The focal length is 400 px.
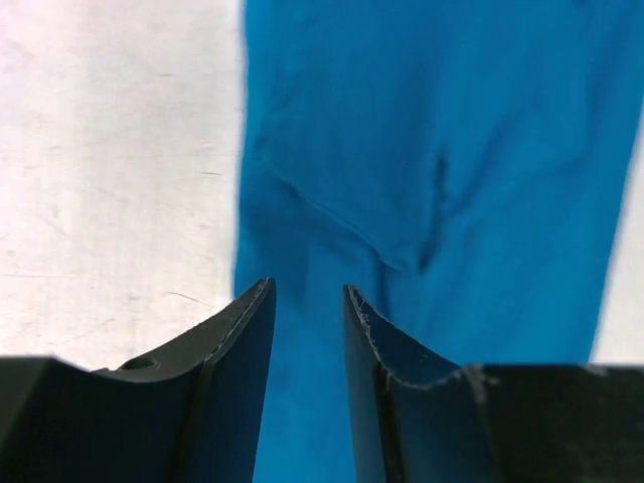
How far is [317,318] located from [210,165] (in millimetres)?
100

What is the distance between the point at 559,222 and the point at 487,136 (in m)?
0.07

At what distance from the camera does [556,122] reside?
0.21m

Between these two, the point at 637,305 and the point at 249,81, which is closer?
the point at 249,81

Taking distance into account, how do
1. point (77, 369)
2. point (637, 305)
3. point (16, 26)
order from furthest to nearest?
point (637, 305)
point (16, 26)
point (77, 369)

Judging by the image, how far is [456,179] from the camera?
0.21m

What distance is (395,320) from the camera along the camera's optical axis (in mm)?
217

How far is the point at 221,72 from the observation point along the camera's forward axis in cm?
20.0

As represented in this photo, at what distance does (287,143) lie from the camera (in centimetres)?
20.2

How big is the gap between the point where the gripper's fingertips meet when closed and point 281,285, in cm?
6.7

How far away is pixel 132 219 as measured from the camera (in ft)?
0.68

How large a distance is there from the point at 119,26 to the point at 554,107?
0.23 m

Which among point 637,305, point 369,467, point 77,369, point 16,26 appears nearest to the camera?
point 77,369

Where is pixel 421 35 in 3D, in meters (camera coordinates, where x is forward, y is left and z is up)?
(0.195, -0.050, 0.104)

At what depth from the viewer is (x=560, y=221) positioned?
0.22 meters

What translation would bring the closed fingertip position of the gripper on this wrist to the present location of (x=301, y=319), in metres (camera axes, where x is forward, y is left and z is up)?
(0.069, 0.005, -0.023)

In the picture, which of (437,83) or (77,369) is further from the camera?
(437,83)

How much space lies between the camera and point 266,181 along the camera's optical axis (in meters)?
0.20

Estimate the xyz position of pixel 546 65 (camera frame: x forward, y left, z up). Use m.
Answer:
(0.201, -0.116, 0.092)

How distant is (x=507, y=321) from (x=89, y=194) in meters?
0.24

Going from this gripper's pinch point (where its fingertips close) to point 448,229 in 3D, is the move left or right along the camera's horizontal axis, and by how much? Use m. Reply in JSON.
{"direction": "right", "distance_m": 0.074}

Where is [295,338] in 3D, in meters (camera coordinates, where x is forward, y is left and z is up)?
(0.220, 0.014, -0.051)

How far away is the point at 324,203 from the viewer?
0.678 feet

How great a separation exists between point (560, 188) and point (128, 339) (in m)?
0.25

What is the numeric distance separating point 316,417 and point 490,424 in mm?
214

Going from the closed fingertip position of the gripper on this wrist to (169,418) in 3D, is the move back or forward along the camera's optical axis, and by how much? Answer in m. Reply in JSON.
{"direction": "back", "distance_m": 0.097}
